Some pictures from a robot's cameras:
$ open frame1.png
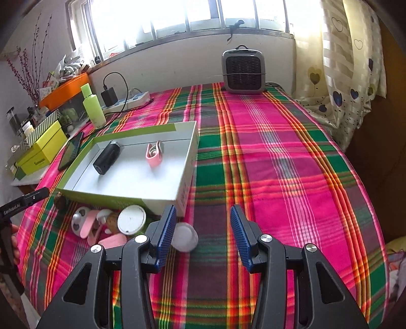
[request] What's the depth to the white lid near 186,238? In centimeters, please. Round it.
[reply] 13 centimeters
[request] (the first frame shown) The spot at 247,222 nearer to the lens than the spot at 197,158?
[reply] yep
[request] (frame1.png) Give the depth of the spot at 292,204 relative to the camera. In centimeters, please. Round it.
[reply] 15 centimeters
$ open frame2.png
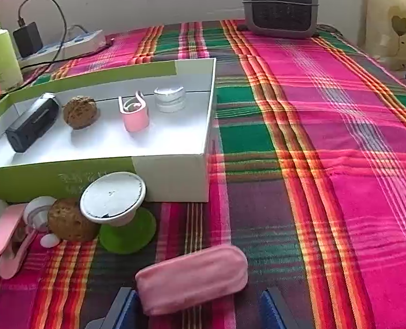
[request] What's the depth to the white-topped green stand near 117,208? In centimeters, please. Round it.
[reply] 13 centimeters
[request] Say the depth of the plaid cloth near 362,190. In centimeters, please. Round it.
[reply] 17 centimeters
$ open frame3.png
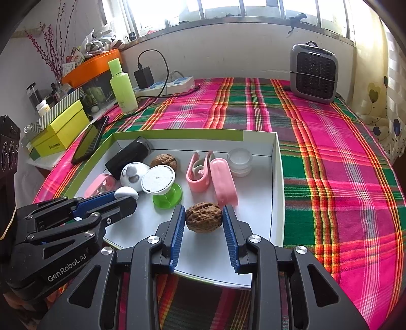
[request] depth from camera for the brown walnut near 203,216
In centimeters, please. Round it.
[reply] 11 centimeters
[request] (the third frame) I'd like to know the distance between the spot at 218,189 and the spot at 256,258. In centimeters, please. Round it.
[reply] 7 centimeters
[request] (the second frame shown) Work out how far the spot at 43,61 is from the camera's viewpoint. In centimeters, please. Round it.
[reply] 46 centimeters
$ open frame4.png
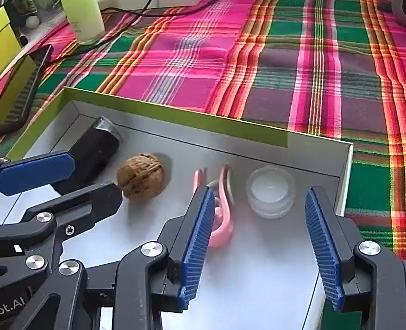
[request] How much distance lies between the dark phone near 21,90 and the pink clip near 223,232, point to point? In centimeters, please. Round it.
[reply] 32 centimeters
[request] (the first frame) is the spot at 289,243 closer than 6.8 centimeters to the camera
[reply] nope
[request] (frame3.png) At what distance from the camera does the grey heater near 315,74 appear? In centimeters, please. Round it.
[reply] 23 centimeters
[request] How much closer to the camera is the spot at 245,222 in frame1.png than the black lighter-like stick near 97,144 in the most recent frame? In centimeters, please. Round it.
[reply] 11 centimeters
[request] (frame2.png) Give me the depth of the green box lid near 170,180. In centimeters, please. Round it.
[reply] 15 centimeters
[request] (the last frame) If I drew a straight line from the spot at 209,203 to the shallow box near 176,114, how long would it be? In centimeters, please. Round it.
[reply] 9 centimeters
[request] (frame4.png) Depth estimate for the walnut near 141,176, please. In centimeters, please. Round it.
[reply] 17 centimeters
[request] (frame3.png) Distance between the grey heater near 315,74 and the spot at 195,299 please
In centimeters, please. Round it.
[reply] 41 centimeters
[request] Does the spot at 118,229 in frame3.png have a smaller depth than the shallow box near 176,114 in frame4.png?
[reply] yep
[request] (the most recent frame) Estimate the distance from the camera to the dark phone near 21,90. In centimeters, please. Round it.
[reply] 31 centimeters
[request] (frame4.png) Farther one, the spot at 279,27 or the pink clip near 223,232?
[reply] the spot at 279,27
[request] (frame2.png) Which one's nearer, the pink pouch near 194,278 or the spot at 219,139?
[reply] the pink pouch near 194,278
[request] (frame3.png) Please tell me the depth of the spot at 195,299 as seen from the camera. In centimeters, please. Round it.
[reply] 9 centimeters
